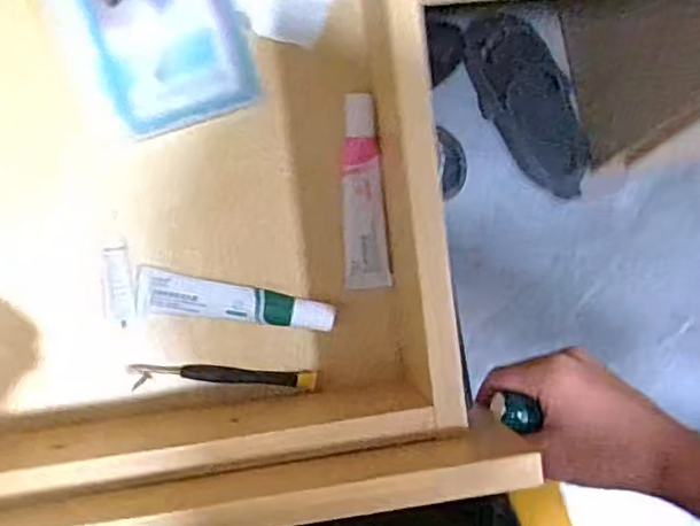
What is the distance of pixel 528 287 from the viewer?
1.005 m

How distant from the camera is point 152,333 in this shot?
431 millimetres

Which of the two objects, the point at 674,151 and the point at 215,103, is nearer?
the point at 215,103

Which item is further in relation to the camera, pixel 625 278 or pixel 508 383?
pixel 625 278

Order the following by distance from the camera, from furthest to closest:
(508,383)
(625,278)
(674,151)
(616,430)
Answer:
1. (625,278)
2. (674,151)
3. (508,383)
4. (616,430)

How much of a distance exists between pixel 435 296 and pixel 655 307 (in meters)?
0.732

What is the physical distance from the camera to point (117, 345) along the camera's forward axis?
1.402ft

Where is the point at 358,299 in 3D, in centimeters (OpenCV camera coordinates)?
(0.5, 2.3, 44.3)

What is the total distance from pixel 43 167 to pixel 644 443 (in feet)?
1.216

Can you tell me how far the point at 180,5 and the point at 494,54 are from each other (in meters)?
0.689

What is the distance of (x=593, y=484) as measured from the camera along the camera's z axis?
37.7 cm

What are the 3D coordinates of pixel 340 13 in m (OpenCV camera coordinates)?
(-0.006, -0.152, 0.433)

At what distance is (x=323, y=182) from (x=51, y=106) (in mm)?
167

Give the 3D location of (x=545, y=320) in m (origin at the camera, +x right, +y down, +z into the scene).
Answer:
(0.276, 0.082, 1.002)

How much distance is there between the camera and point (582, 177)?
1017mm

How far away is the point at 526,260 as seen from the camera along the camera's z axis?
100.6cm

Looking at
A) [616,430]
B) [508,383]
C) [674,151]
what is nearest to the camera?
[616,430]

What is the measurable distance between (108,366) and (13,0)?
221 mm

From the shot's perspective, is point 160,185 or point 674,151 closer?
point 160,185

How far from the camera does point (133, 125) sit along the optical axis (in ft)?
1.391

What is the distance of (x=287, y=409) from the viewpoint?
440 mm

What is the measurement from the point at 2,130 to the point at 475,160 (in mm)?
716

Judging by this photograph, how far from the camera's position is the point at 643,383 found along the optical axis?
39.08 inches
